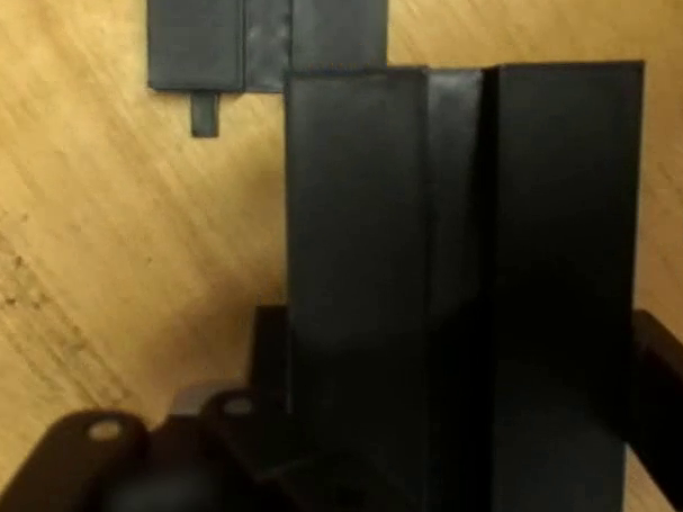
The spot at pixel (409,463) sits 15.1 cm from the camera.
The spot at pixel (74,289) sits 23.4 cm from the camera.
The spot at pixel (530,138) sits 14.6 cm from the camera.
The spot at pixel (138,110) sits 22.9 cm from the camera.
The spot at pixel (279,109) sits 23.3 cm from the camera.
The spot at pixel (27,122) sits 22.6 cm from the camera.
